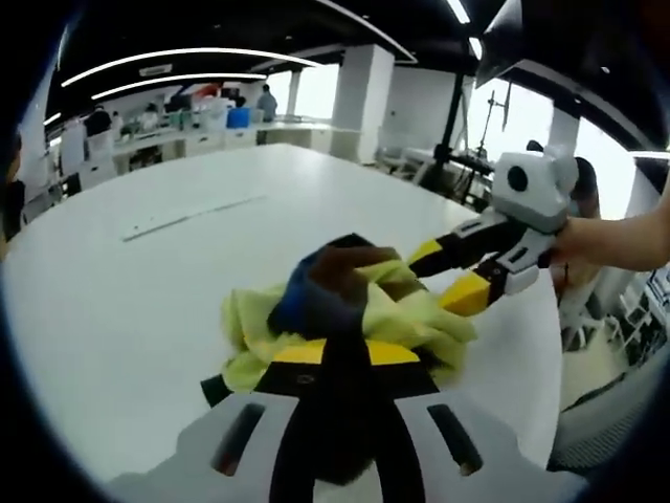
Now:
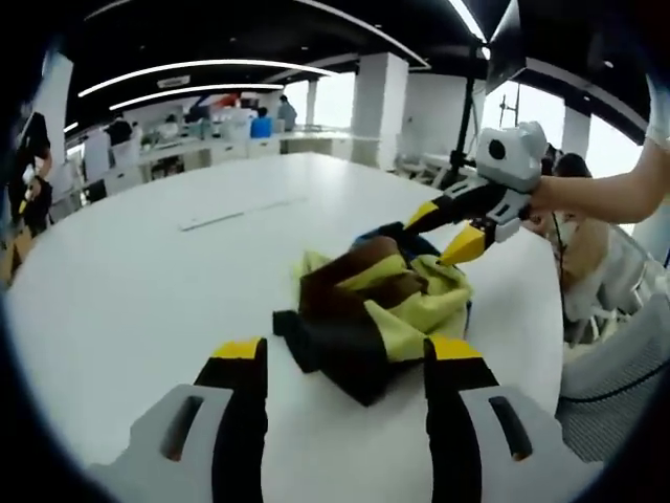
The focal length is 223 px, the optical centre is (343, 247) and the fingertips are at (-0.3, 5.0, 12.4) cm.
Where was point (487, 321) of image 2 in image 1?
[481, 366]
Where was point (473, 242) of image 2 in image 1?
[475, 294]
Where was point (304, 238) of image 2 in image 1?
[260, 248]
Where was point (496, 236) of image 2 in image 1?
[507, 288]
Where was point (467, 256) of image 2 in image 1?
[466, 311]
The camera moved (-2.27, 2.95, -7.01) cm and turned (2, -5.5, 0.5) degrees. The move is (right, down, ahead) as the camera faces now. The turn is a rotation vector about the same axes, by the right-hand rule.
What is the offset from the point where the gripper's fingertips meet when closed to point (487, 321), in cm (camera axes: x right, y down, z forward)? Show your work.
In image 1: (481, 366)
Lens distortion: too large to triangulate
Estimated depth: about 21.5 cm
Right of the camera: about 17.1 cm
Down from the camera: about 8.8 cm
From the fingertips = (right, down, depth) - fingertips = (17.1, 8.8, 21.5) - (-0.3, 5.0, 12.4) = (17.4, 3.8, 9.1) cm
Between the fingers? no
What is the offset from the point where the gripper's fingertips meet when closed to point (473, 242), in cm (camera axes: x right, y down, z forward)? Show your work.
In image 1: (475, 294)
Lens distortion: too large to triangulate
Estimated depth: about 17.2 cm
Right of the camera: about 11.4 cm
Down from the camera: about -0.4 cm
From the fingertips = (right, down, depth) - fingertips = (11.4, -0.4, 17.2) - (-0.3, 5.0, 12.4) = (11.7, -5.4, 4.8) cm
Between the fingers? no
